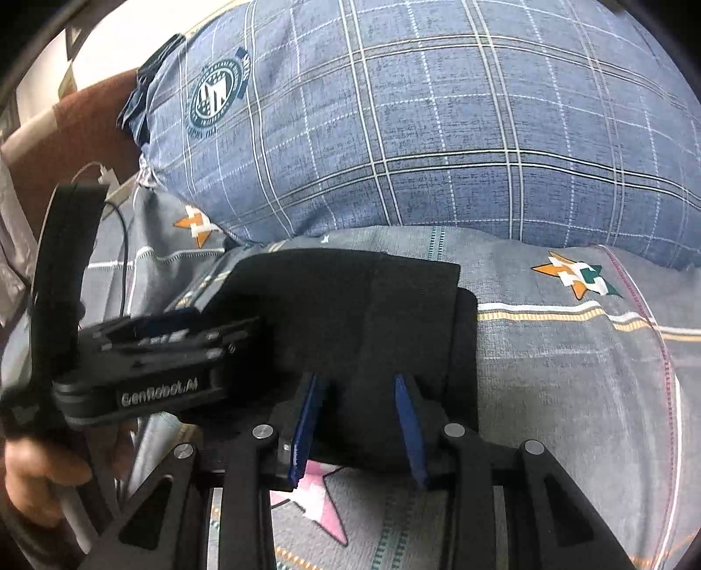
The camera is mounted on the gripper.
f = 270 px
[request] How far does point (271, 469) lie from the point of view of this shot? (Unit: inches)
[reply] ~2.7 in
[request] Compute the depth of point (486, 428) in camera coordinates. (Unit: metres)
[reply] ~0.134 m
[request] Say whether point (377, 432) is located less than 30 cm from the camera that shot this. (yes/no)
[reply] yes
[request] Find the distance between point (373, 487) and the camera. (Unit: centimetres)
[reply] ~12.8 cm
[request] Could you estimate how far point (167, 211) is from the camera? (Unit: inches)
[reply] ~13.9 in
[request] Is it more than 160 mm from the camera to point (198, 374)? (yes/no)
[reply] no
